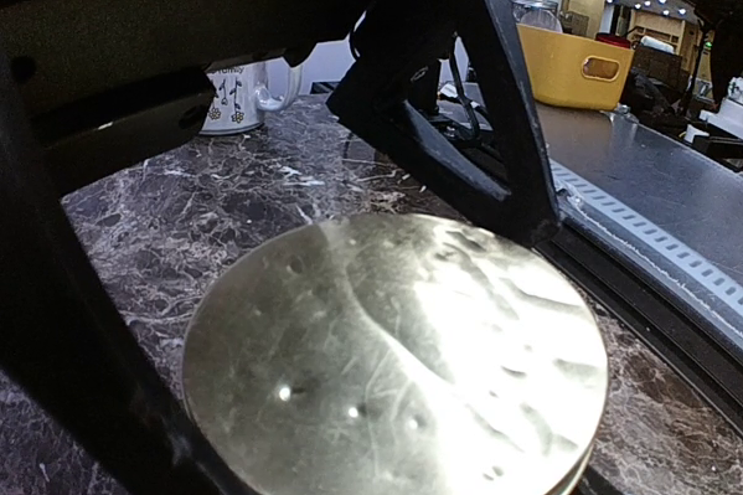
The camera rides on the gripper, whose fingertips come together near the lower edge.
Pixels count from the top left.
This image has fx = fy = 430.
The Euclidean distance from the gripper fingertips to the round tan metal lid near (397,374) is 0.042 metres.
